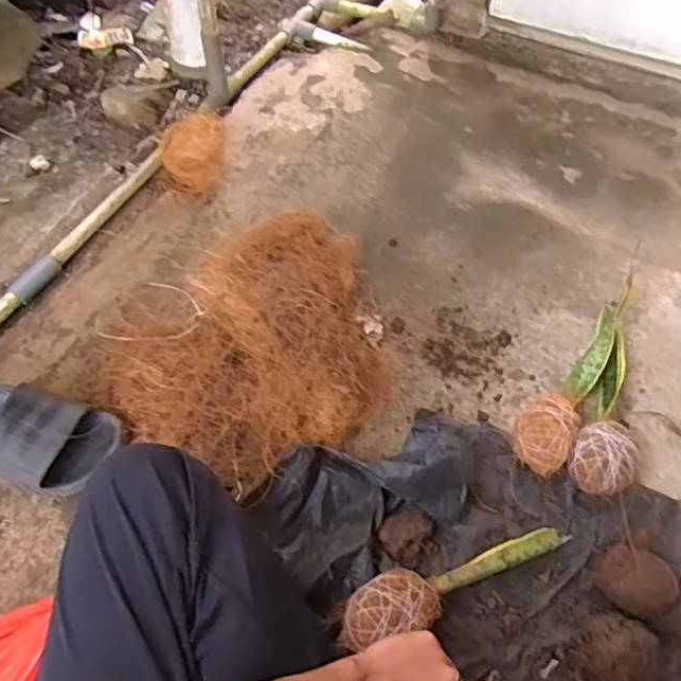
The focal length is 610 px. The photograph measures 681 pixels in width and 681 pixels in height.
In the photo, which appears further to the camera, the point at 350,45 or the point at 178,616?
the point at 350,45

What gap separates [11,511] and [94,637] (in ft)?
0.866

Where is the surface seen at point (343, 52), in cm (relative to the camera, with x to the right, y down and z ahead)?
(0.6, -54.6, 116.4)

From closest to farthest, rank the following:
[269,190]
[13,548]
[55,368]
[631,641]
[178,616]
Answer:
1. [178,616]
2. [631,641]
3. [13,548]
4. [55,368]
5. [269,190]

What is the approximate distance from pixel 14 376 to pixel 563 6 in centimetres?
108.0

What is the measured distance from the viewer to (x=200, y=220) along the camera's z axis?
918mm

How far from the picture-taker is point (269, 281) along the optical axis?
76.1 centimetres

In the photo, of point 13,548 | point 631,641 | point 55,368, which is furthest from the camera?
point 55,368

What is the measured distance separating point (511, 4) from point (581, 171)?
0.343m

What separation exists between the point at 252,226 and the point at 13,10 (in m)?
0.559

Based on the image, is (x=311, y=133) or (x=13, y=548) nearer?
(x=13, y=548)

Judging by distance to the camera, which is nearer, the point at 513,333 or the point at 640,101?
the point at 513,333

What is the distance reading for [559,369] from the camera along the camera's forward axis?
77.7cm

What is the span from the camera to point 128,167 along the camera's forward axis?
96.2cm

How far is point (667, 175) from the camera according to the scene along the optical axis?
1.006 metres

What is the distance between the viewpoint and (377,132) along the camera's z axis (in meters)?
1.038

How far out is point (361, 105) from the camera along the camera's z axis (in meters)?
1.084

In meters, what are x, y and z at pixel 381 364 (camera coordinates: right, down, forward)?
(0.052, 0.031, 0.759)

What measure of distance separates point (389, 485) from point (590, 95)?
0.871 metres

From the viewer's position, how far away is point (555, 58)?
1151 mm

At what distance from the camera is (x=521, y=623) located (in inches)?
23.68

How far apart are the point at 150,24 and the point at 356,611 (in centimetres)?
117.7

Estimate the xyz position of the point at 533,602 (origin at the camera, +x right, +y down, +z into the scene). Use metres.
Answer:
(0.197, 0.267, 0.613)
